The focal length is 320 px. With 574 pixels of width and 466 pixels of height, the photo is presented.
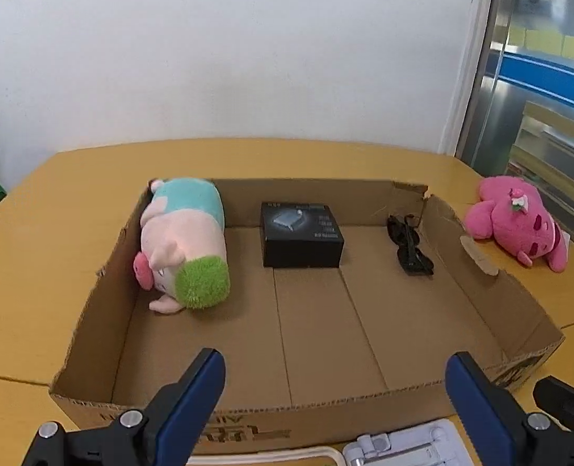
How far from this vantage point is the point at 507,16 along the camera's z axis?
0.72 m

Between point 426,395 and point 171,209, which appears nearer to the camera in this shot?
point 426,395

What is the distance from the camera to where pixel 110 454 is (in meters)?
0.06

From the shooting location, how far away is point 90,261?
40.3cm

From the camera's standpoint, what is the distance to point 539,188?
0.73 m

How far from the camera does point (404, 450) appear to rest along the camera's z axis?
19.8 centimetres

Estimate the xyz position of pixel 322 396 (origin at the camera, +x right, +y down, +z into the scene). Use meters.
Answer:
(0.029, 0.145, 0.260)

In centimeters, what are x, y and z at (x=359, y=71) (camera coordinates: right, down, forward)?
(19.8, -48.7, 86.0)

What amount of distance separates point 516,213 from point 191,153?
73.7cm

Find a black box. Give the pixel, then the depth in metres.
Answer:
[302, 242], 0.393 metres

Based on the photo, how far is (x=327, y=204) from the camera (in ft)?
1.62

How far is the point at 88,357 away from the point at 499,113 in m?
1.21

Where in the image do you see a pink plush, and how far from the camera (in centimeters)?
(521, 221), 44.9 centimeters

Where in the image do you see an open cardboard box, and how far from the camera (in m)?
(248, 425), 0.180 m

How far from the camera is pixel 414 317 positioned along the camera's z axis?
348 mm

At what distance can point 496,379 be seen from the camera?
209 millimetres

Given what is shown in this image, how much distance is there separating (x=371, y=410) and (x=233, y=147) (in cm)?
76.1

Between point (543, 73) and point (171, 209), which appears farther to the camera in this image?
point (543, 73)

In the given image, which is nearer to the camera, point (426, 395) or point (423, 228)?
point (426, 395)

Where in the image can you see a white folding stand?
[408,465]

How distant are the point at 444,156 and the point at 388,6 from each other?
55.6 centimetres
